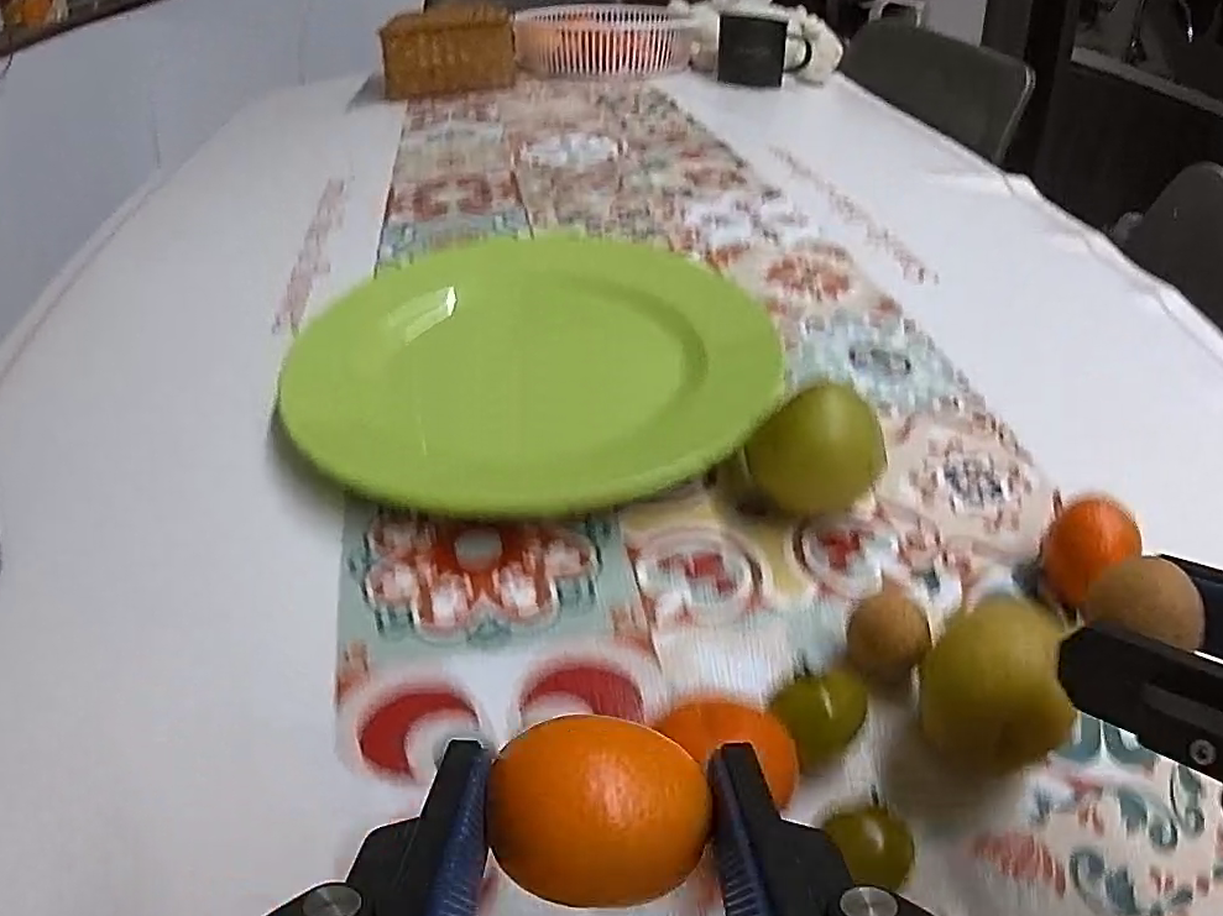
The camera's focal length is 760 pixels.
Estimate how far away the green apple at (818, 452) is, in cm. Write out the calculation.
Actual size ≈ 4.1 cm
Edges: (776, 410), (861, 495)
Size in pixels = √((861 - 776)² + (495 - 410)²) = 120 px
Distance = focal length · actual size / size in pixels = 760 · 4.1 / 120 = 26.0 cm
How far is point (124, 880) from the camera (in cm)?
17.6
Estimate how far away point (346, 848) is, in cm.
18.8
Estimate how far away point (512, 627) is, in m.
0.239
